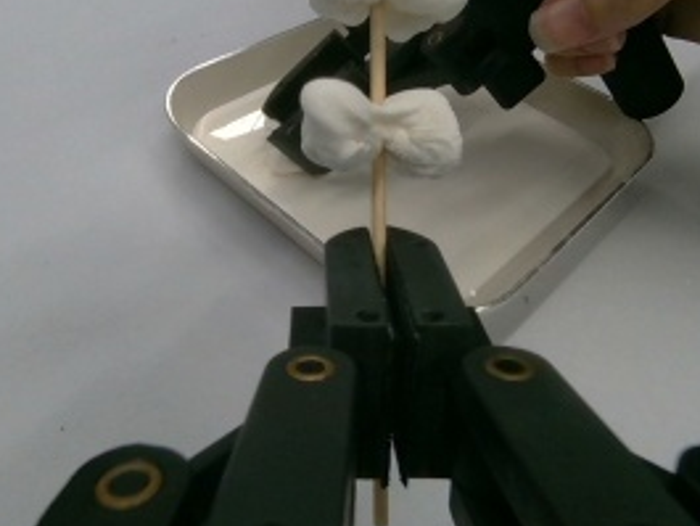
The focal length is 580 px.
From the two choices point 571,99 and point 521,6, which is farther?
point 571,99

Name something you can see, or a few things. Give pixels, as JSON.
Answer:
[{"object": "thin wooden skewer", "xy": [379, 191]}]

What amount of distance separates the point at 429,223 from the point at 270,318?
69mm

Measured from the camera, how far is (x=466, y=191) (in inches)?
8.65

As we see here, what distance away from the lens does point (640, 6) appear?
15.3 cm

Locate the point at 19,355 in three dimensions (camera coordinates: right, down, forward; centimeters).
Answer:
(-9.3, 2.6, 15.7)

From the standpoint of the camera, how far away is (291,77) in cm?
20.8

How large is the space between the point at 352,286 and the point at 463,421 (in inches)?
0.94

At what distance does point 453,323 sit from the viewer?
0.243 feet

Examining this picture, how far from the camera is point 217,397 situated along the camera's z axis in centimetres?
15.7

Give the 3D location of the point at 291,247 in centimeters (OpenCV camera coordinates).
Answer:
(-2.0, -0.5, 19.5)

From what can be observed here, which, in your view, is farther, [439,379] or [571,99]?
[571,99]

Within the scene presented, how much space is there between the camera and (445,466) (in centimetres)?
7.7

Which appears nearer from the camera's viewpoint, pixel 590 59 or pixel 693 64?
pixel 590 59

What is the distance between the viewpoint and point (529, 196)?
22.2 cm

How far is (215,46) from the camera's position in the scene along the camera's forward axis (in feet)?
0.894

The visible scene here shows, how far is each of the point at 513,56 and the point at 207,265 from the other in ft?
0.383

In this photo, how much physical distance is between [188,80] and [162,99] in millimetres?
27
